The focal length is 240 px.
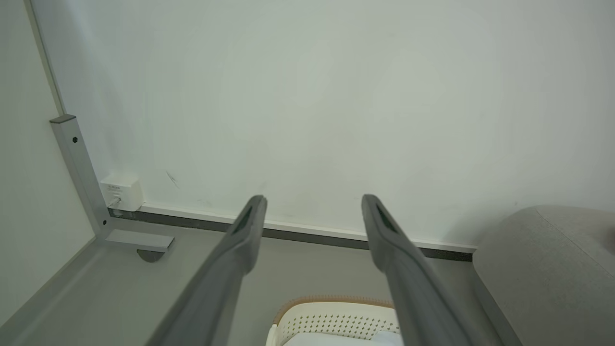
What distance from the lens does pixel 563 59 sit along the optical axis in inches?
19.31

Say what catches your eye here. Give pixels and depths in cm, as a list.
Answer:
- basket (337,319): 48.3 cm

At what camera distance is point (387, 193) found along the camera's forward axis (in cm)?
68.5

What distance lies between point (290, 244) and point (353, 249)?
0.213m

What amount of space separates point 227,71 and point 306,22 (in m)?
0.204

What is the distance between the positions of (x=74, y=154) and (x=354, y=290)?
0.742 metres

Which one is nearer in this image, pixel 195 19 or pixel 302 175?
pixel 195 19

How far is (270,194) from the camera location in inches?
27.30

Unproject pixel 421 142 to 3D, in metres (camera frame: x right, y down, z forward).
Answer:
(0.294, -0.107, 0.602)

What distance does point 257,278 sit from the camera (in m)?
0.642

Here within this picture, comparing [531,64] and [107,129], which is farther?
[107,129]

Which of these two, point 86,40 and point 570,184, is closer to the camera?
point 86,40

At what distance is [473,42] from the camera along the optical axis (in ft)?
1.589

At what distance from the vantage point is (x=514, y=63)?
50.1 cm

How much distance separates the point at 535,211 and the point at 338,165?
0.487 meters

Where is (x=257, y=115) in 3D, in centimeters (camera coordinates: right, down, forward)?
(-12.3, -16.8, 57.7)

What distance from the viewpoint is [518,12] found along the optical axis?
452 mm

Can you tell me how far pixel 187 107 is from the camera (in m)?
0.571
